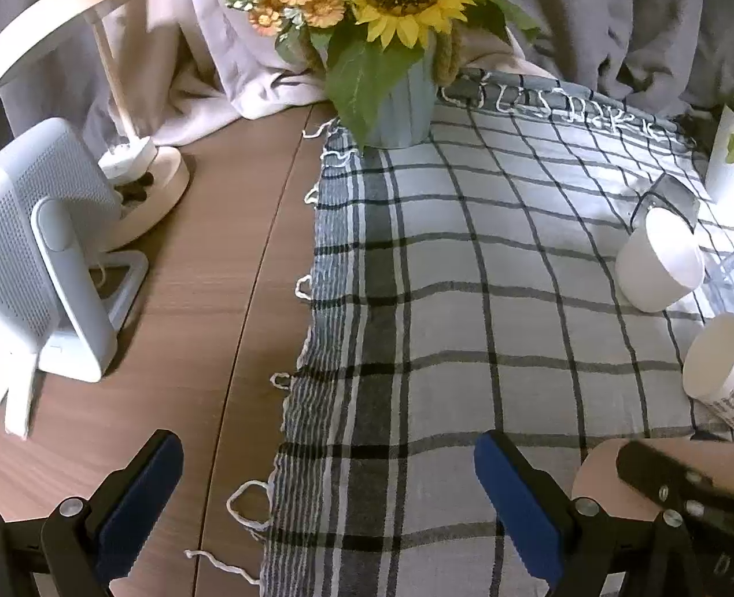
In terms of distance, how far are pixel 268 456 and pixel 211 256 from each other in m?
0.188

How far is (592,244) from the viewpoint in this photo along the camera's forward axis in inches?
10.78

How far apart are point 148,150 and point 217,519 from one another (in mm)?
411

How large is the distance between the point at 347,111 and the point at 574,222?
22.5 cm

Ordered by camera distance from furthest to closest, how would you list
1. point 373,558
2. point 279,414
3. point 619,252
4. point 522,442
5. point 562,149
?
point 562,149 > point 619,252 > point 279,414 > point 522,442 > point 373,558

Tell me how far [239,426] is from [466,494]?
0.145 m

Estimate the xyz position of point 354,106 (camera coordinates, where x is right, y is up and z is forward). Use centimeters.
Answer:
(-0.6, 15.1, 25.0)

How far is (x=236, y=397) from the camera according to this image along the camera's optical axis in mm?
217

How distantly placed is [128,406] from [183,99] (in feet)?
1.550

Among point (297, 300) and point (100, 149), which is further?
point (100, 149)

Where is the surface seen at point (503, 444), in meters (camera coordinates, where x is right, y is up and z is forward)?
(0.041, -0.041, 0.091)

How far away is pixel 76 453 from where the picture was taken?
19.0 centimetres

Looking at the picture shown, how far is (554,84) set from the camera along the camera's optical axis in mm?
395

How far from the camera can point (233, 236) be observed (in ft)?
1.013

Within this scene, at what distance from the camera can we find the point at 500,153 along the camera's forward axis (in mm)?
355

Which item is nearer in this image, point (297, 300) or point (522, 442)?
point (522, 442)

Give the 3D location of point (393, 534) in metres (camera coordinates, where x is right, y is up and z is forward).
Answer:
(0.017, -0.125, 0.160)

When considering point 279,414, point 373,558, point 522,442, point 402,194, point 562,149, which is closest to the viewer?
point 373,558

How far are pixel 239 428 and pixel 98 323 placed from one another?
0.439ft

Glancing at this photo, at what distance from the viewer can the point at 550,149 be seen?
364 mm

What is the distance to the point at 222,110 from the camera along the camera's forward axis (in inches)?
17.56

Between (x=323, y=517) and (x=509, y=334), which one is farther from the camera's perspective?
(x=509, y=334)

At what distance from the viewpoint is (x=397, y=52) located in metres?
0.208
